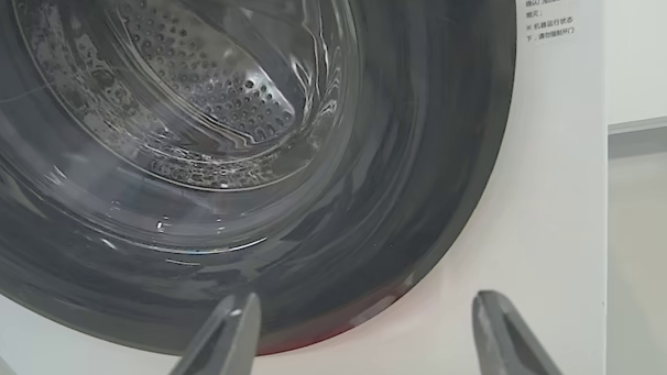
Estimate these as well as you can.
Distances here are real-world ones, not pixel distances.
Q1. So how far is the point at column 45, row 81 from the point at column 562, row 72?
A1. approximately 39.1 cm

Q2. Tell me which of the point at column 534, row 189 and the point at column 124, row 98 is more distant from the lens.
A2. the point at column 124, row 98

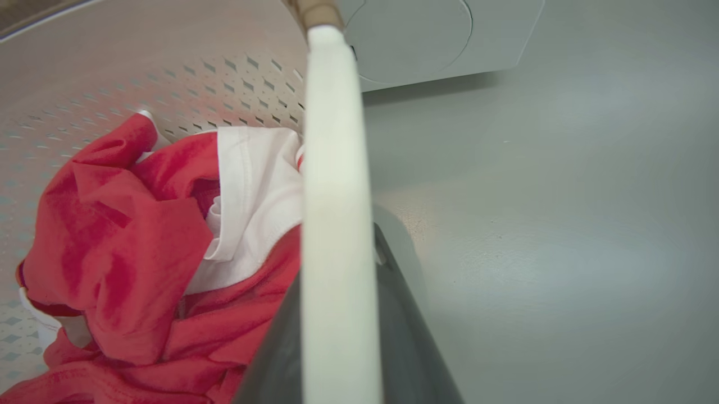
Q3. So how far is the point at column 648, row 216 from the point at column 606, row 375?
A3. approximately 12.6 cm

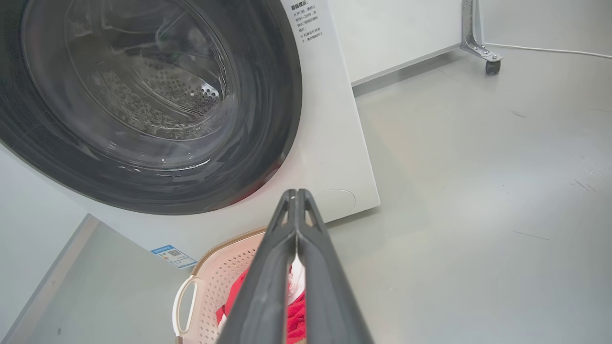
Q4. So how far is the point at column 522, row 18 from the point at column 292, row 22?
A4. approximately 138.7 cm

